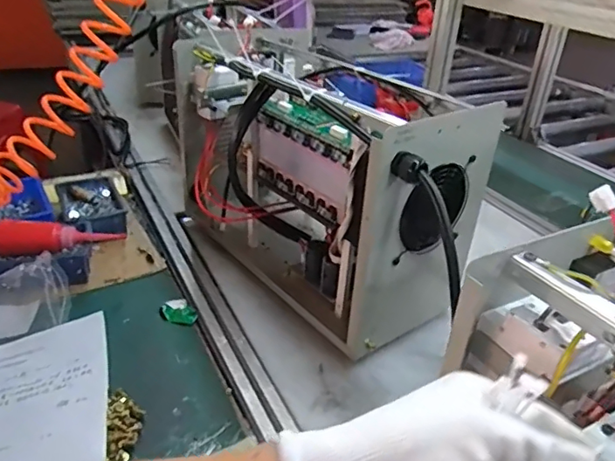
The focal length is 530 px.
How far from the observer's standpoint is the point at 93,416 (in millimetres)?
537

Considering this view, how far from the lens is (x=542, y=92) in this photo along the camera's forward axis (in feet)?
4.54

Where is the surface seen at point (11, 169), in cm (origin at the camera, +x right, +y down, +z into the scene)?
(-44.5, -9.1, 79.4)

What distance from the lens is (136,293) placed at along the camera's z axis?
29.42 inches

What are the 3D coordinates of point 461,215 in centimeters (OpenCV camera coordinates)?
(19.1, -1.9, 66.3)

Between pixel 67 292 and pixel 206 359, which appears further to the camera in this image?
pixel 67 292

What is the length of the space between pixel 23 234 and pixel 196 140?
31.8 centimetres

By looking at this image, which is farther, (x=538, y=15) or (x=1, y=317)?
(x=538, y=15)

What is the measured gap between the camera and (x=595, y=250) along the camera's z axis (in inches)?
15.12

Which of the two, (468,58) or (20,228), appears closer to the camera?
(20,228)

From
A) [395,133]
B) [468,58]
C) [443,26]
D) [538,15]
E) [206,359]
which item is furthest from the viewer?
[468,58]

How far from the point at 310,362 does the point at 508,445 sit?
441 millimetres

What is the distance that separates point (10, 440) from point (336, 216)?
1.407 ft

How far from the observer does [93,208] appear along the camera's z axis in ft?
2.90

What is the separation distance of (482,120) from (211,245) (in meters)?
0.48

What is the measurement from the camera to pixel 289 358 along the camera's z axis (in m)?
0.68

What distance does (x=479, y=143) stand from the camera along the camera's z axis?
2.031 feet

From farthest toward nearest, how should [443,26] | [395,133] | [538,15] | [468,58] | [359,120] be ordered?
[468,58] > [443,26] > [538,15] > [359,120] > [395,133]

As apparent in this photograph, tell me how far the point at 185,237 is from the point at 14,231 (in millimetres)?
278

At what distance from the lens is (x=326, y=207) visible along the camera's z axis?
688 millimetres

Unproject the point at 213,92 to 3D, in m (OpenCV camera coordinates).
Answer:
(-0.144, -0.212, 0.811)

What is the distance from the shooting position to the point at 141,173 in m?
1.17

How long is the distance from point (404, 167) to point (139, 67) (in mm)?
1200
